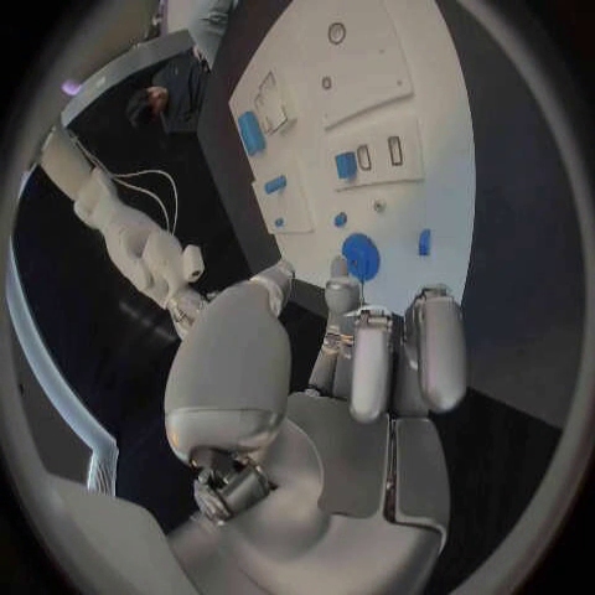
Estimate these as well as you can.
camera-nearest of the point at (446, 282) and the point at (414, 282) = the point at (446, 282)
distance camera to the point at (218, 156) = 42.0 cm
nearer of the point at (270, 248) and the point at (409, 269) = the point at (409, 269)
